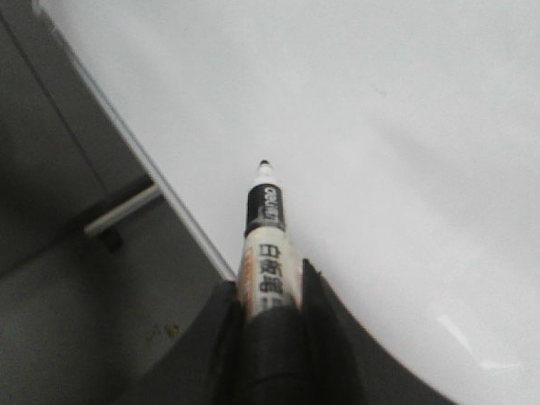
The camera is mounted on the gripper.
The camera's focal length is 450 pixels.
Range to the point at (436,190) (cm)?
It's about 28.9 cm away.
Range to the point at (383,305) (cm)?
It's about 33.3 cm away.
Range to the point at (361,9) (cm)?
It's about 30.0 cm away.
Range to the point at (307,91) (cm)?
It's about 34.5 cm away.
